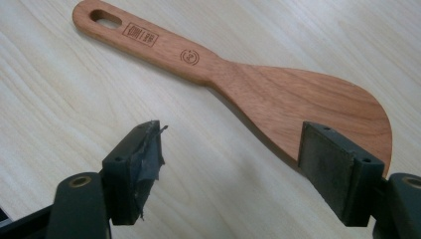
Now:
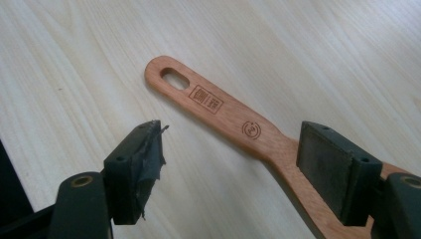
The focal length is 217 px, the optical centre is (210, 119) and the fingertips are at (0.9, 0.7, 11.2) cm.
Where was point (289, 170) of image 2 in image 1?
[231, 88]
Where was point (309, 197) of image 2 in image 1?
[254, 110]
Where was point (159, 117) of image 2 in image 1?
[96, 59]
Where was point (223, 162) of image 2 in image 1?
[168, 92]
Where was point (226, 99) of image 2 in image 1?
[161, 32]
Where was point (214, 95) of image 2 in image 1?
[149, 30]
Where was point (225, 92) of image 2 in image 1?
[159, 26]
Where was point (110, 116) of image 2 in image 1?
[42, 64]
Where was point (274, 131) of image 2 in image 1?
[212, 56]
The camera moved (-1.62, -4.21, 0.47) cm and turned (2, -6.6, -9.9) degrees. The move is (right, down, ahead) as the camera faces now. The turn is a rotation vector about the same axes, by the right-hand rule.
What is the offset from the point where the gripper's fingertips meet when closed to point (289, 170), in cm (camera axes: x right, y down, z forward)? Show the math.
Same point in image 1: (231, 88)
Lens distortion: small
Corrected for the turn = (231, 88) rotated by (-2, 6.6, 9.9) degrees = (261, 101)
Disparity in y = 101 - 170 = -69 px
Pixels from centre = 101 - 119 = -18 px
Depth = (focal length * move down - pixels from centre * move ahead) / disparity = (217 * (-4.21) - (-18) * 0.47) / (-69) = (-913.57 - (-8.46)) / (-69) = -905.11 / (-69) = 13.1 cm
Right of the camera = (x - centre x) * depth / focal length = (289 - 210) * 13.1 / 217 = 4.8 cm
Down from the camera = (y - centre y) * depth / focal length = (170 - 119) * 13.1 / 217 = 3.1 cm
From the fingertips = (right, down, depth) - fingertips = (4.8, 3.1, 13.1) - (0.9, 0.7, 11.2) = (3.9, 2.4, 1.9) cm
Would closing now pinch that exact spot? no
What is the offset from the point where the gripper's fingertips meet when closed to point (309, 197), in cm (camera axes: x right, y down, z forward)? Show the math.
Same point in image 1: (254, 110)
Lens distortion: small
Corrected for the turn = (254, 110) rotated by (-2, 6.6, 9.9) degrees = (281, 128)
Disparity in y = 128 - 197 = -69 px
Pixels from centre = 128 - 119 = 9 px
Depth = (focal length * move down - pixels from centre * move ahead) / disparity = (217 * (-4.21) - 9 * 0.47) / (-69) = (-913.57 - 4.23) / (-69) = -917.8 / (-69) = 13.3 cm
Right of the camera = (x - centre x) * depth / focal length = (309 - 210) * 13.3 / 217 = 6.1 cm
Down from the camera = (y - centre y) * depth / focal length = (197 - 119) * 13.3 / 217 = 4.8 cm
From the fingertips = (right, down, depth) - fingertips = (6.1, 4.8, 13.3) - (0.9, 0.7, 11.2) = (5.2, 4.1, 2.1) cm
Would closing now pinch that exact spot? no
